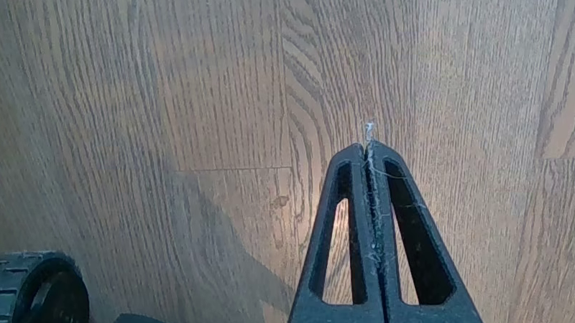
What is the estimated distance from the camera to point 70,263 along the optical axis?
0.540 metres

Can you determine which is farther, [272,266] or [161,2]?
[272,266]

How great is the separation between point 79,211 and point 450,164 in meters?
0.402

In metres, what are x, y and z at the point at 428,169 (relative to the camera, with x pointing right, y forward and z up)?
(0.144, 0.465, -0.008)

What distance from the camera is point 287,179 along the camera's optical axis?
19.19 inches

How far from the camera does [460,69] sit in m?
0.426

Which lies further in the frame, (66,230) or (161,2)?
(66,230)

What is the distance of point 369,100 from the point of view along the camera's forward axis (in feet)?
1.466

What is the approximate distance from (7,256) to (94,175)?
0.385ft

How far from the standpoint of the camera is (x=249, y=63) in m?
0.446

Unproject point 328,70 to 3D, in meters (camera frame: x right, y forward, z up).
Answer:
(0.039, 0.441, 0.086)

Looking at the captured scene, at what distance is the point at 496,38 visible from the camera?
412 millimetres

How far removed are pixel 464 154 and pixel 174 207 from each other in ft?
1.023

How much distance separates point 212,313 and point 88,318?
0.140 metres

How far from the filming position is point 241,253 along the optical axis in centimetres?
52.8

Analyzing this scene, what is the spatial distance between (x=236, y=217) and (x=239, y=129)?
0.333 ft

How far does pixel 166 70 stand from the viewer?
0.458 m

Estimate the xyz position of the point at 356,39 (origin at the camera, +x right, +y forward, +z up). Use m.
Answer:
(0.064, 0.427, 0.112)

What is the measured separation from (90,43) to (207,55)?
0.110m

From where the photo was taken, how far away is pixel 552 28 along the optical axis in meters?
0.404
